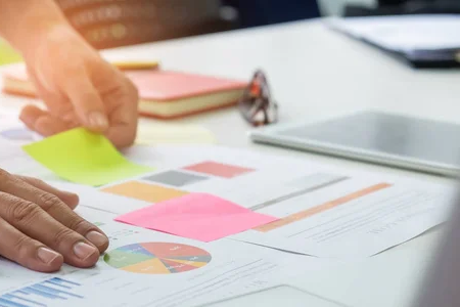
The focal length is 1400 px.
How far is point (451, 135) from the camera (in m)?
1.028
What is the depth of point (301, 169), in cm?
95.4
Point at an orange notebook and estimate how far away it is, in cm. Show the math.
Pixel: (158, 90)
Edge pixels: (3, 82), (240, 94)
Size in the image = √((240 - 3)² + (94 - 82)²) = 237 px
True size ≈ 19.5 cm
Distance = focal length × true size / size in the image = 1400 × 19.5 / 237 = 115.2 cm
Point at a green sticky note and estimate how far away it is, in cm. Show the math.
Pixel: (84, 158)
Edge pixels: (23, 146), (150, 171)
Size in the image = √((150 - 23)² + (171 - 146)²) = 129 px
True size ≈ 9.0 cm
Distance = focal length × true size / size in the image = 1400 × 9.0 / 129 = 97.7 cm
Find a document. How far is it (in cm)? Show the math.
Pixel: (288, 199)
Edge pixels: (77, 186), (445, 217)
Size in the image = √((445 - 77)² + (217 - 186)²) = 369 px
True size ≈ 23.5 cm
Distance = focal length × true size / size in the image = 1400 × 23.5 / 369 = 89.2 cm
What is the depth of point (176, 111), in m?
1.122
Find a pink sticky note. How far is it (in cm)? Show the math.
Pixel: (197, 218)
Edge pixels: (116, 218), (275, 218)
Size in the image = 275 - 116 = 159 px
True size ≈ 9.7 cm
Distance = focal length × true size / size in the image = 1400 × 9.7 / 159 = 85.4 cm
